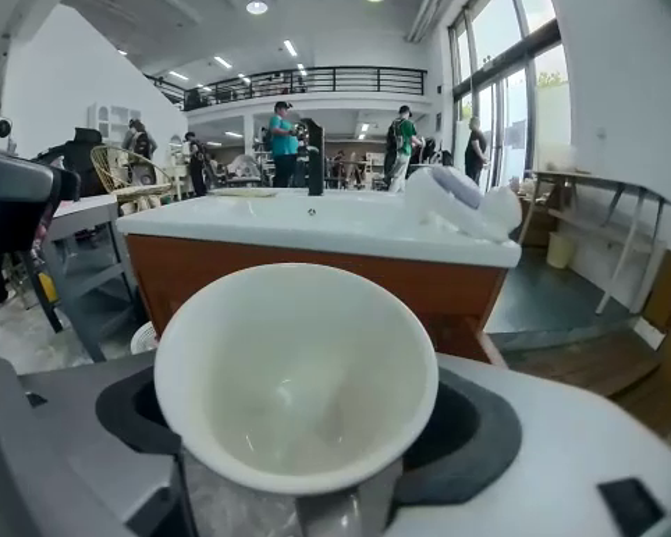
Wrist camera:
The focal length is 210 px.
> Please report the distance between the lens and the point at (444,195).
0.246 metres
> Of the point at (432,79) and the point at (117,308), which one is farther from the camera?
the point at (432,79)
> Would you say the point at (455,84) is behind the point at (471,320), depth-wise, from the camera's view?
yes
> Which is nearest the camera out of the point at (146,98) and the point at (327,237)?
the point at (327,237)
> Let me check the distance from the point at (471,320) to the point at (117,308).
1.403 metres
